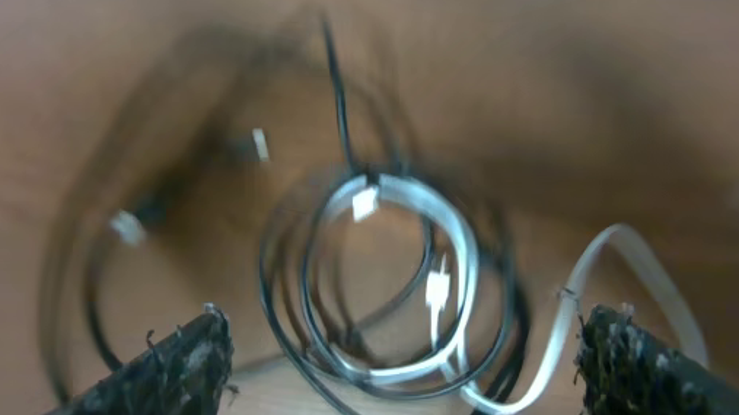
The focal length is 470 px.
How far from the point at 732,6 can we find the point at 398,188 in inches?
10.10

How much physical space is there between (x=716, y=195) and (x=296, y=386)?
0.893ft

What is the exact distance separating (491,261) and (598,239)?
0.06 metres

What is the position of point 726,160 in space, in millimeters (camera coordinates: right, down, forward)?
(217, -28, 272)

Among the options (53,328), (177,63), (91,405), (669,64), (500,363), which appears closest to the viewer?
(91,405)

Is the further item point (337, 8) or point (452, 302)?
point (337, 8)

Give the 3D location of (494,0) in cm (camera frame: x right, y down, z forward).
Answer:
(9.0, -14.9, 33.0)

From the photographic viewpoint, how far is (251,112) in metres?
0.34

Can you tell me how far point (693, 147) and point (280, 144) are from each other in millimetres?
265

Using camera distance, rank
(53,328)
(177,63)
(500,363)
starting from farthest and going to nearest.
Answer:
(177,63) > (53,328) > (500,363)

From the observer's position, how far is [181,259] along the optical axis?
1.036ft

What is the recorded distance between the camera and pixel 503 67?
314mm

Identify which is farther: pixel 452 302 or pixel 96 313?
pixel 96 313

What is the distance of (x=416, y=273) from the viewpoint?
0.29m

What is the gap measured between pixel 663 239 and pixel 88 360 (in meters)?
0.36

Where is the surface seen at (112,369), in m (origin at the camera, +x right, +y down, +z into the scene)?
(-0.158, 0.100, 0.303)

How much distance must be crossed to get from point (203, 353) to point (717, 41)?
0.36 metres

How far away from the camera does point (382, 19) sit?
341 mm

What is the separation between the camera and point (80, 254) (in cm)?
33.0

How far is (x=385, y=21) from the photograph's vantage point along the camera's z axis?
1.117 feet

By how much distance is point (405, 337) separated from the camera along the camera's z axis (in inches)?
10.96

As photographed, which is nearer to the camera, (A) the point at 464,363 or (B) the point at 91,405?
(B) the point at 91,405

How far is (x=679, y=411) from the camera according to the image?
6.1 centimetres
